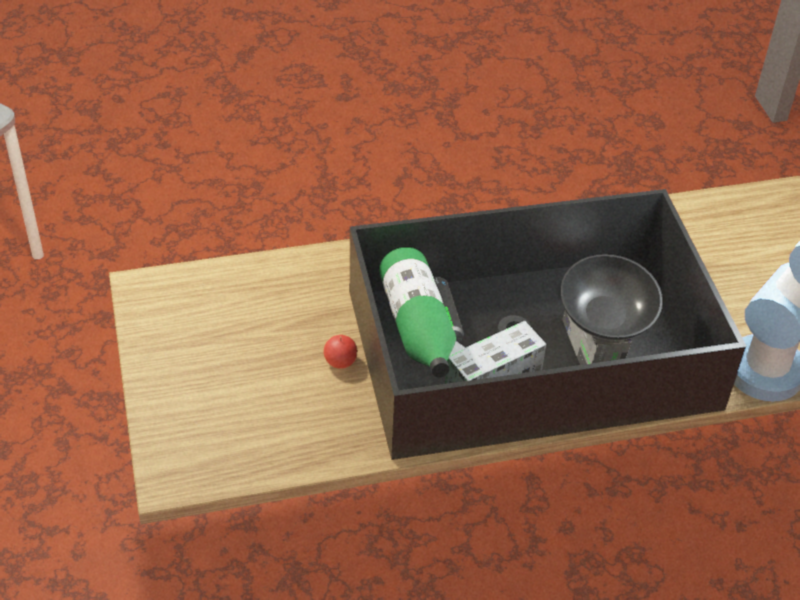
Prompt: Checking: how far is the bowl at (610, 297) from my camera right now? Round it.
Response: 238cm

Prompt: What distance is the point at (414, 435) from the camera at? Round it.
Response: 222cm

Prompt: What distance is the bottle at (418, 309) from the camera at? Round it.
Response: 226cm

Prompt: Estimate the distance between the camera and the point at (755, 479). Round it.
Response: 304cm

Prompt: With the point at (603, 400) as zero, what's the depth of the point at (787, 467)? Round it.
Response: 81cm

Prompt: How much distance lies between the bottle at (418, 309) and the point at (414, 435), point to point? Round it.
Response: 21cm

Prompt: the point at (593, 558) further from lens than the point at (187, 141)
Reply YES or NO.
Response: NO

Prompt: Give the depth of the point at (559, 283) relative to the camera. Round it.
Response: 255cm

